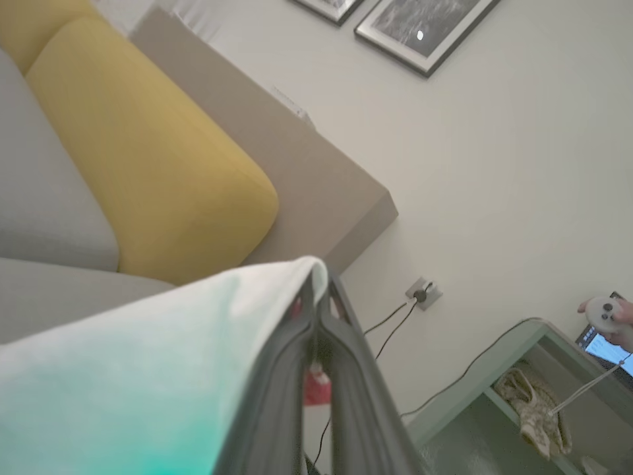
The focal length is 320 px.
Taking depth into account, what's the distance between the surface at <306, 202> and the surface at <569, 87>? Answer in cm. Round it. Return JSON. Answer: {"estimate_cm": 94}
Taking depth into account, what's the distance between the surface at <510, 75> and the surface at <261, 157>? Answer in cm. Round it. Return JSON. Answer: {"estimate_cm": 90}
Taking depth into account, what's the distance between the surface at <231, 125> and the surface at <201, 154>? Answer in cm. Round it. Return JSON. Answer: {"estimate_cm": 38}
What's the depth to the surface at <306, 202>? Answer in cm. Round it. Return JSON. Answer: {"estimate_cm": 97}
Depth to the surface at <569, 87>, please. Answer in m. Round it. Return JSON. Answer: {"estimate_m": 1.04}
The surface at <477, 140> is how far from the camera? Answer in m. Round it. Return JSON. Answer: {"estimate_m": 1.09}
